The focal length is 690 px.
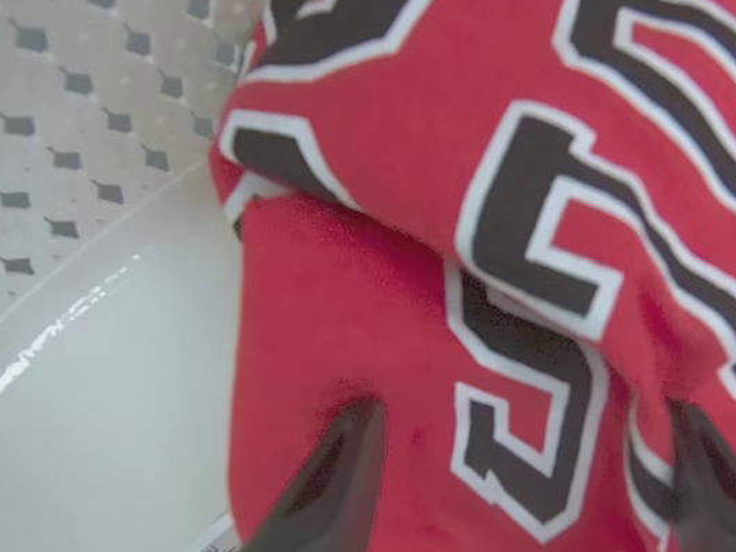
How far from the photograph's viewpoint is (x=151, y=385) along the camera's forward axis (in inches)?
7.58

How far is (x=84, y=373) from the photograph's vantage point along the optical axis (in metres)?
0.19

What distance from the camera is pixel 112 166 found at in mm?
167

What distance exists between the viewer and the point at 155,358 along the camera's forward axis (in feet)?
0.63

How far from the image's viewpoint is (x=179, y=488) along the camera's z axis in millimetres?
194

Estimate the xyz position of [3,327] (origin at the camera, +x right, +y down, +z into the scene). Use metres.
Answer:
(-0.086, 0.013, 0.186)

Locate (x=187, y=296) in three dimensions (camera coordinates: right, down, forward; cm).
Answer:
(-4.5, 0.6, 19.4)

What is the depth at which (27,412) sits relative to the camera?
0.620ft

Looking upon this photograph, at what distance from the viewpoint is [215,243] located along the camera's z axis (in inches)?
7.69

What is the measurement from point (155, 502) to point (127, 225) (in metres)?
0.07

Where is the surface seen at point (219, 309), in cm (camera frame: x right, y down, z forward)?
(-3.8, 0.9, 19.5)

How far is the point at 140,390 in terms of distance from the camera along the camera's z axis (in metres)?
0.19

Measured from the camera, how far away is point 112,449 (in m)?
0.19
